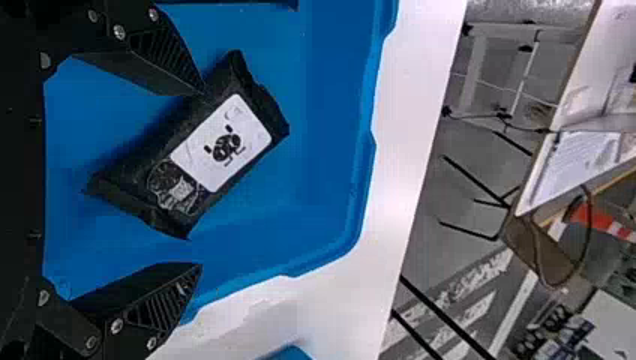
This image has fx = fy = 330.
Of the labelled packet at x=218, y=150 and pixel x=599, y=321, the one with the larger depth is pixel x=599, y=321.
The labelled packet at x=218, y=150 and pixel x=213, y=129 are 1.7 cm apart.
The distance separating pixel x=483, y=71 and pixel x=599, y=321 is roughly 894.4 cm.
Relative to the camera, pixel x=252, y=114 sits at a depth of 24.3 cm.
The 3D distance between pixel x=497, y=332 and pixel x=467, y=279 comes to 258.4 cm.
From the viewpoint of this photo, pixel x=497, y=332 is 488.3 cm away.
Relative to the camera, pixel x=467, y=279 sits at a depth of 310.3 cm.
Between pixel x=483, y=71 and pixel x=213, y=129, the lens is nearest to pixel x=213, y=129.
